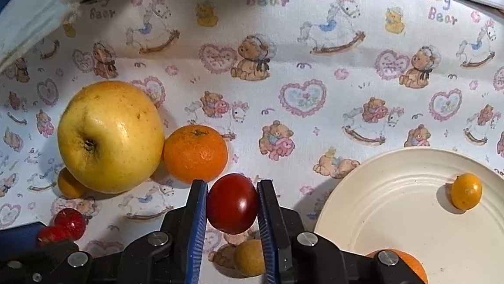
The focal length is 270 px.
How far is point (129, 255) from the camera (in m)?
0.069
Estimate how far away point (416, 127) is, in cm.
19.5
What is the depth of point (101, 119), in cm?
16.3
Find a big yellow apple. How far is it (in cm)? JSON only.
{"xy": [109, 129], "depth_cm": 16.4}
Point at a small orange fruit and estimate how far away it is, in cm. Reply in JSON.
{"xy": [70, 187], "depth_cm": 19.1}
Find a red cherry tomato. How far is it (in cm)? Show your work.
Location: (232, 199)
Opposite edges: (232, 173), (232, 234)
Size in the image = 234 - 173 = 61 px
Physical size ≈ 2.7 cm
Depth = focal length * physical size / size in the image = 270 * 2.7 / 61 = 12.0 cm
